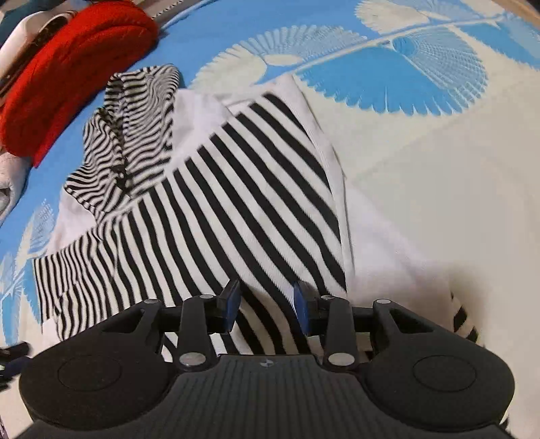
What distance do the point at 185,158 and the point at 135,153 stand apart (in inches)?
4.81

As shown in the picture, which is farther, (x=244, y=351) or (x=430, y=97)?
(x=430, y=97)

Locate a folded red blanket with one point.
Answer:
(67, 78)

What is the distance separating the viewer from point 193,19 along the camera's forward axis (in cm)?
48.3

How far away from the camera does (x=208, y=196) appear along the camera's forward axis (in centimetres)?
19.7

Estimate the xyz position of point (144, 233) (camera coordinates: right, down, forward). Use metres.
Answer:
(-0.112, 0.005, 0.206)

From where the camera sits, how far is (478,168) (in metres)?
0.153

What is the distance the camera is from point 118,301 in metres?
0.199

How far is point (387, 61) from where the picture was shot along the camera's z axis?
225 mm

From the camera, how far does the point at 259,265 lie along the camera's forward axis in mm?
168

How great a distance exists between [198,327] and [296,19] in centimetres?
45.6

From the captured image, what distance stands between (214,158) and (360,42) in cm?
25.0

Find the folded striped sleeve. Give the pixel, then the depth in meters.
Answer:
(270, 210), 0.179 meters

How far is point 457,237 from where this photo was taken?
144 mm

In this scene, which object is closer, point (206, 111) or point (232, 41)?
point (206, 111)

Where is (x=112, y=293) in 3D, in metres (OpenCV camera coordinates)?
(-0.151, 0.062, 0.204)

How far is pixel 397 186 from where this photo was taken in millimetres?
172

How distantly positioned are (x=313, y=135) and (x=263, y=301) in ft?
0.407

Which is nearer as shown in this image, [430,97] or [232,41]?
[430,97]
